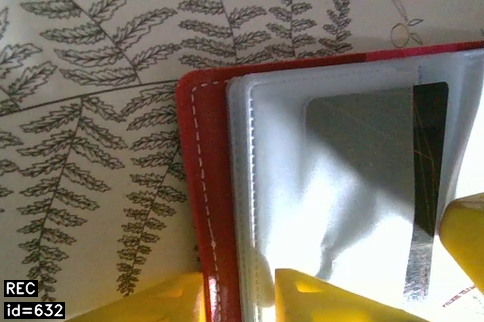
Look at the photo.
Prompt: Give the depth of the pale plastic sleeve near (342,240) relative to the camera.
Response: 11.1 centimetres.

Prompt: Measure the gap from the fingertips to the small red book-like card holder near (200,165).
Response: 3.4 centimetres.

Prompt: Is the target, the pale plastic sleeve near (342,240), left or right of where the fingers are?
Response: Right.

